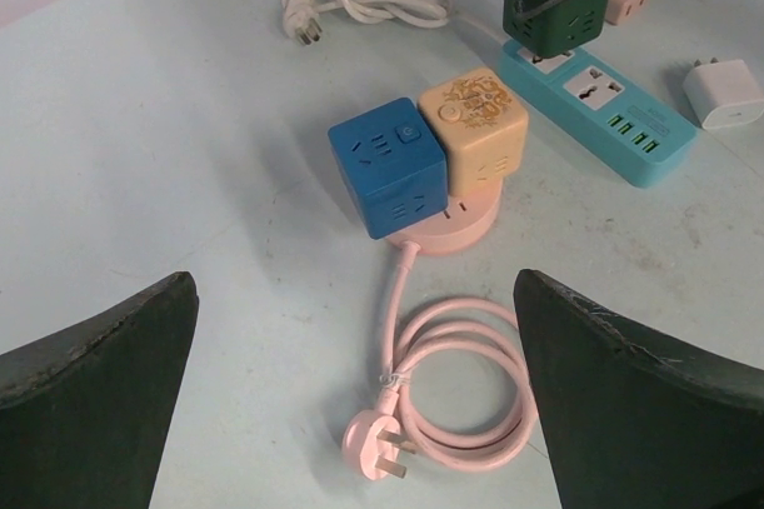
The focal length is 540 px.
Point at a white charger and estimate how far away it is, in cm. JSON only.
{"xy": [727, 91], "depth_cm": 39.3}
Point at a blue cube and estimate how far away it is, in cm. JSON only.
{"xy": [389, 165], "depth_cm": 32.6}
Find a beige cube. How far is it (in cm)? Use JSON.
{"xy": [474, 121], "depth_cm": 33.3}
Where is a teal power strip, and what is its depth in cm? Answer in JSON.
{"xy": [604, 105], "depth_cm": 39.7}
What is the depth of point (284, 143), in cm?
45.9
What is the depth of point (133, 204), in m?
0.449
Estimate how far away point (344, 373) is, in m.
0.357
